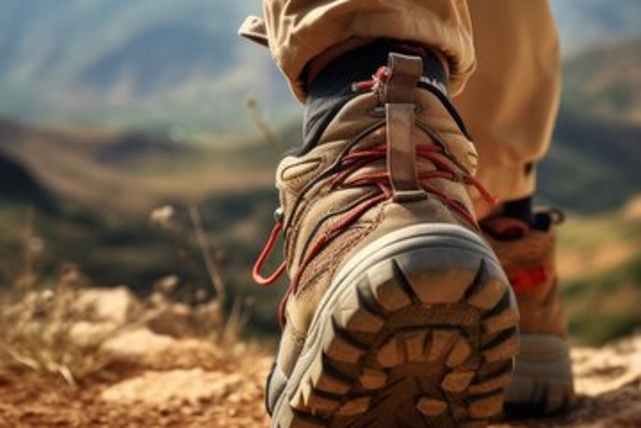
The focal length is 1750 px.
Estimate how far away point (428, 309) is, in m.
0.72
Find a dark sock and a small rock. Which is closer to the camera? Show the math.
Dark sock: pixel (357, 72), depth: about 79.9 cm
Small rock: pixel (171, 387), depth: about 115.5 cm
Depths: 79.9 < 115.5
Answer: dark sock
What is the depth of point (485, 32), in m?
1.00
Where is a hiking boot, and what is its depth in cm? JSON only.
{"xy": [383, 300], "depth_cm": 71.0}
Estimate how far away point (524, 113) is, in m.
1.02
